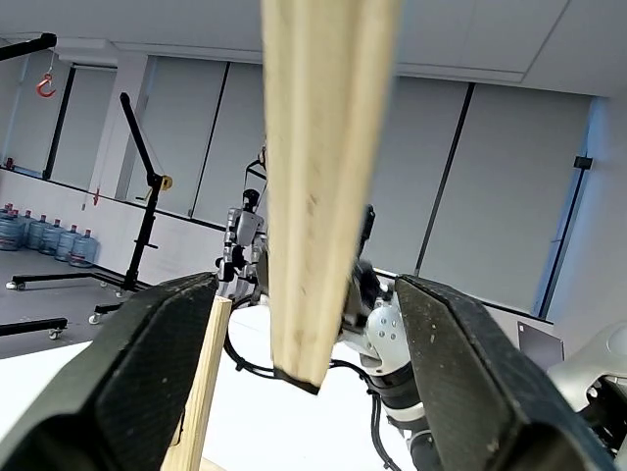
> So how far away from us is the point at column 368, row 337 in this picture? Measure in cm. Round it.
The depth is 26 cm.
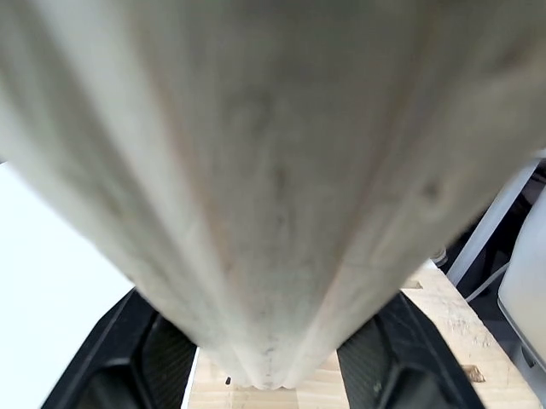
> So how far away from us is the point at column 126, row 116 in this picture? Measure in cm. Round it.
The depth is 4 cm.
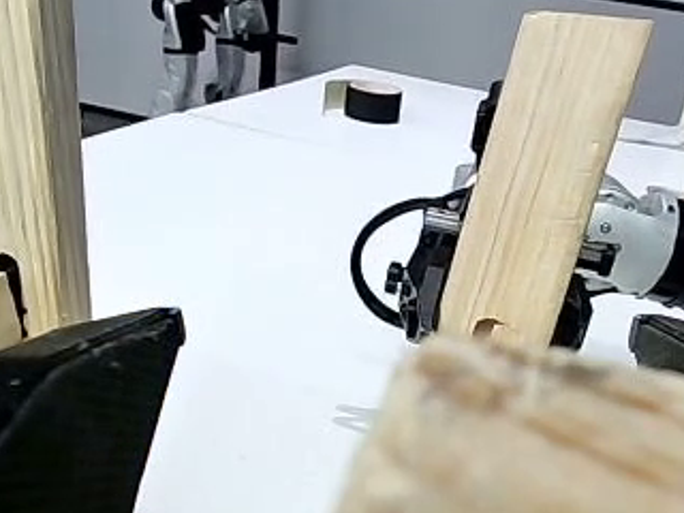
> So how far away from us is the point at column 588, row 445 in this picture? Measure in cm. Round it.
The depth is 6 cm.
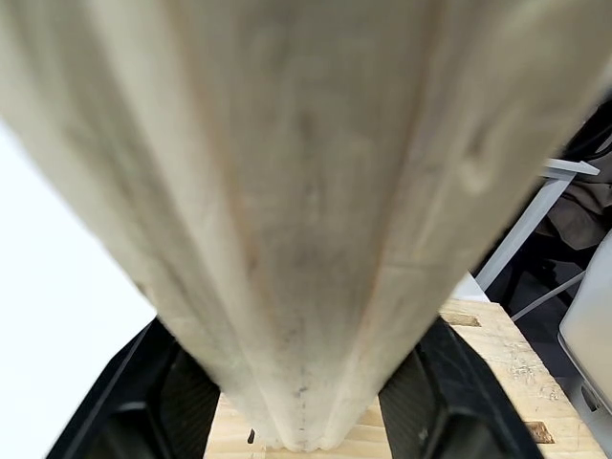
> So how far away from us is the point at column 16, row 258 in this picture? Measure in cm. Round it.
The depth is 23 cm.
